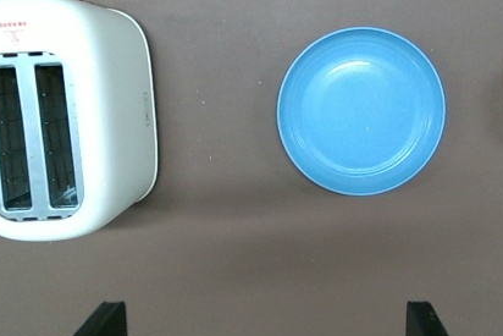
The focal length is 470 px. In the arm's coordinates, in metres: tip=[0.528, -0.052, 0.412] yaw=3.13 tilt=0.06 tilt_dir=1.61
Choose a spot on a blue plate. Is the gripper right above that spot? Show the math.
Blue plate: at (360, 99)
Going straight down, the gripper lands at: (288, 133)
Gap right in the image ≈ 0.087 m
Gap up in the image ≈ 0.038 m
Image right, in the arm's axes = (cos(yaw), sin(yaw)) = (cos(3.13), sin(3.13)) = (-1.000, 0.012)
Image up, in the arm's axes = (-sin(yaw), cos(yaw)) = (-0.012, -1.000)
Move = gap right × image right + gap up × image up = 0.087 × (-1.000, 0.012) + 0.038 × (-0.012, -1.000) = (-0.087, -0.037) m
New position = tip + move = (0.528, -0.052) + (-0.087, -0.037) = (0.441, -0.089) m
Distance to move = √((-0.087)² + (-0.037)²) = 0.095 m
Lined up (within 0.02 m)? 0.095 ≥ 0.02, so no
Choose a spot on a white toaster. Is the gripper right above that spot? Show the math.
White toaster: at (54, 78)
Going straight down, the gripper lands at: (288, 133)
Gap right in the image ≈ -0.212 m
Gap up in the image ≈ 0.074 m
Image right, in the arm's axes = (cos(yaw), sin(yaw)) = (cos(3.13), sin(3.13)) = (-1.000, 0.012)
Image up, in the arm's axes = (-sin(yaw), cos(yaw)) = (-0.012, -1.000)
Move = gap right × image right + gap up × image up = -0.212 × (-1.000, 0.012) + 0.074 × (-0.012, -1.000) = (0.211, -0.077) m
New position = tip + move = (0.528, -0.052) + (0.211, -0.077) = (0.739, -0.129) m
Distance to move = √(0.211² + (-0.077)²) = 0.225 m
Lined up (within 0.02 m)? 0.225 ≥ 0.02, so no
